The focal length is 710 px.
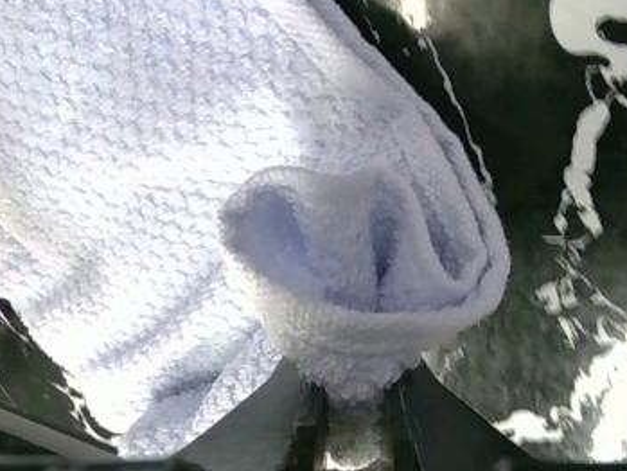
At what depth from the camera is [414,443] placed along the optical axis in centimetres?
8.4

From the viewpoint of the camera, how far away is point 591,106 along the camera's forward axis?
116 millimetres

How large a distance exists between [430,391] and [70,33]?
10.4 cm

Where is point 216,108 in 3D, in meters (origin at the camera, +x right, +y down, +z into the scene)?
(-0.019, -0.025, 0.144)

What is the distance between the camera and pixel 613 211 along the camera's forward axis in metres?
0.125

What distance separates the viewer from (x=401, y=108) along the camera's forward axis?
12.5 centimetres

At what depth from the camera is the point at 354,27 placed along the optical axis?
12.9cm

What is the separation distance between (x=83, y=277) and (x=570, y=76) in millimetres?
127

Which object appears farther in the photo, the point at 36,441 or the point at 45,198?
the point at 36,441

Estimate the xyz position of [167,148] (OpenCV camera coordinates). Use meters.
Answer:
(-0.031, -0.018, 0.152)

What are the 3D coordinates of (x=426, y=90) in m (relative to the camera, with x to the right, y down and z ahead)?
(0.021, -0.027, 0.129)

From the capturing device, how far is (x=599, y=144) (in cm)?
11.9

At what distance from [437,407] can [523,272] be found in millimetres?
55

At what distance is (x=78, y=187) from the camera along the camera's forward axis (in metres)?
0.166

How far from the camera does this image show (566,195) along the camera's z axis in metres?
0.127

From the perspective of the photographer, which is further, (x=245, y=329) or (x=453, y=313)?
(x=245, y=329)

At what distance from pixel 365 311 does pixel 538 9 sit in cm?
5.6

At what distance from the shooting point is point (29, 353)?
258 mm

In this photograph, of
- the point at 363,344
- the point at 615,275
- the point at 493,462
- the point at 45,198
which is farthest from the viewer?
the point at 45,198

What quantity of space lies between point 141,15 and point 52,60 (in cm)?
2.5

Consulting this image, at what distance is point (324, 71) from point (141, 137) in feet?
0.152

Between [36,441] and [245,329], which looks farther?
[36,441]

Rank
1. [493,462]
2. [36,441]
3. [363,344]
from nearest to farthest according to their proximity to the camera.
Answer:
[493,462], [363,344], [36,441]
